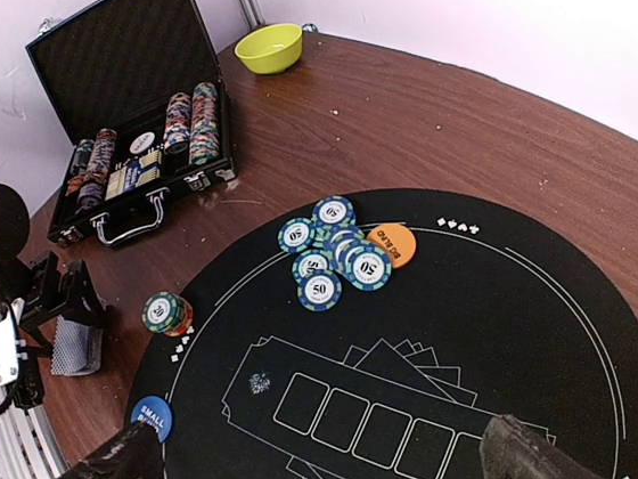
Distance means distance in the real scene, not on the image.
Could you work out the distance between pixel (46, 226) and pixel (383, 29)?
Just about 64.0 centimeters.
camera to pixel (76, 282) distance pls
It's roughly 31.3 centimeters from the lens.
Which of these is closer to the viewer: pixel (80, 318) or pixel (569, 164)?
Pixel (80, 318) is nearer.
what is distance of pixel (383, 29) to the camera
Somewhere near 55.9 centimeters.
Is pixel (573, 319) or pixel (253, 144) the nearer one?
Pixel (573, 319) is closer.
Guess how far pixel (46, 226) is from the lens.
Pixel (46, 226) sits about 53.0 centimeters away.
